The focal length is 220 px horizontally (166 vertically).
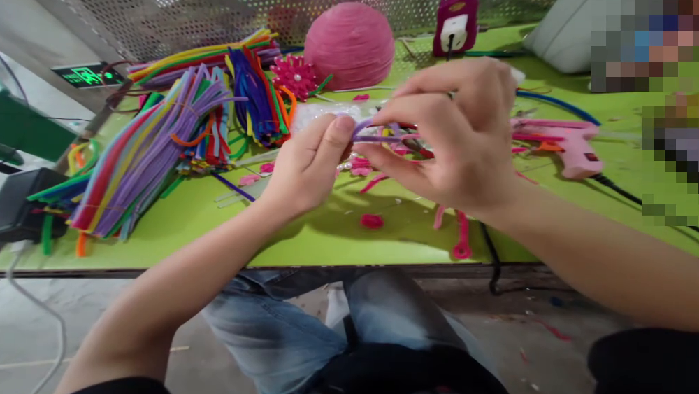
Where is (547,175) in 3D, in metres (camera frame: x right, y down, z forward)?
(0.235, -0.032, 0.303)

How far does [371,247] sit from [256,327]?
0.329 m

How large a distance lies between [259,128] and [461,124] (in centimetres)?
25.8

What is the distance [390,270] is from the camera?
0.471 m

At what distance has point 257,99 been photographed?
336mm

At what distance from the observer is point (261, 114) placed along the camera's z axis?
0.316 metres

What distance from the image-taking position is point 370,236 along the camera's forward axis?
246 millimetres

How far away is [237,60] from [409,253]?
519 millimetres

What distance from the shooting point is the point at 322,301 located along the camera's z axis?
0.892 m

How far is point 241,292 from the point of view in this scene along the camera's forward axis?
37.8 centimetres

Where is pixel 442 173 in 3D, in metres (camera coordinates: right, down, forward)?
(0.059, -0.020, 0.154)

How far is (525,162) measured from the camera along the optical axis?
316 millimetres

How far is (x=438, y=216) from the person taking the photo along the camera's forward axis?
0.257 m

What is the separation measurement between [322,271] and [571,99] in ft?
1.800

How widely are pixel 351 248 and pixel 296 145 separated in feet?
0.496

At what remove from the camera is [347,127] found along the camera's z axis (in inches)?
6.71

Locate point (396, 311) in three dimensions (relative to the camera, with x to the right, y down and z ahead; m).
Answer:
(0.088, 0.295, 0.420)
